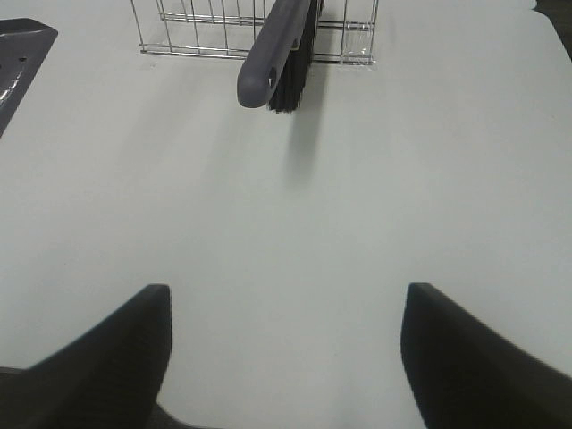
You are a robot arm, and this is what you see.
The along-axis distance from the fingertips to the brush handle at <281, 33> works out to 31 centimetres.
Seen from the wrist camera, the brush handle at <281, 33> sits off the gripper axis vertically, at 7 centimetres up.
